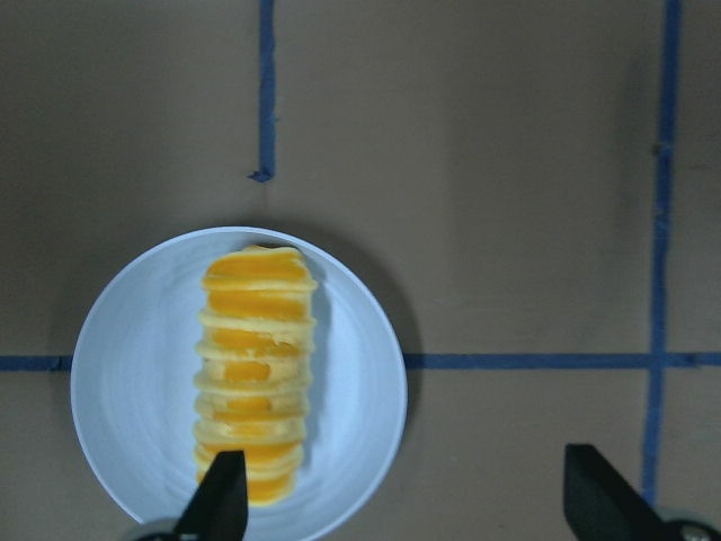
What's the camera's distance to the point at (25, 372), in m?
0.338 m

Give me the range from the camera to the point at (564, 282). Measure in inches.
12.6 in

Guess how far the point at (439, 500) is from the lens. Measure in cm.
33.5 cm

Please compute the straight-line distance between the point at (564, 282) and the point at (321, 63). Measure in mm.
198 mm

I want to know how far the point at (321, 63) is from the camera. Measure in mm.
314 mm

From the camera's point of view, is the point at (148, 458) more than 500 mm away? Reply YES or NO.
NO

